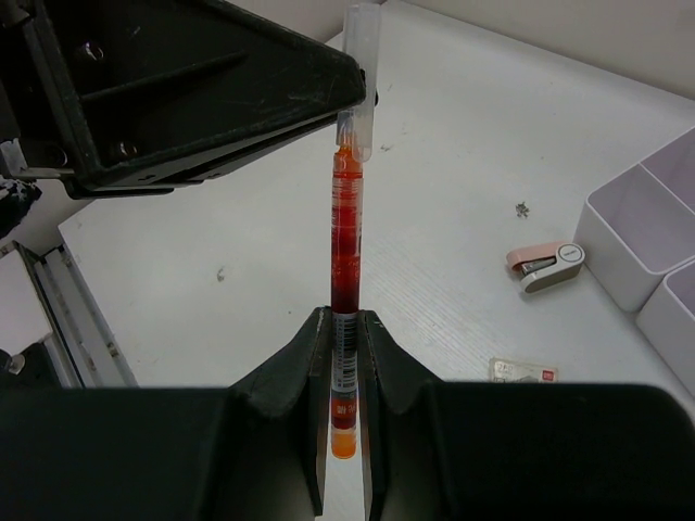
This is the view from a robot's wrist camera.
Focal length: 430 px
Guess how far the spot at pixel <535, 329> is from the lens. [inches]
Answer:
15.6 inches
How far back from the lens is the spot at pixel <543, 33>? [inches]
Answer:
23.8 inches
How far into the scene is the spot at pixel <304, 114>, counting from the camera? [inches]
Answer:
4.9 inches
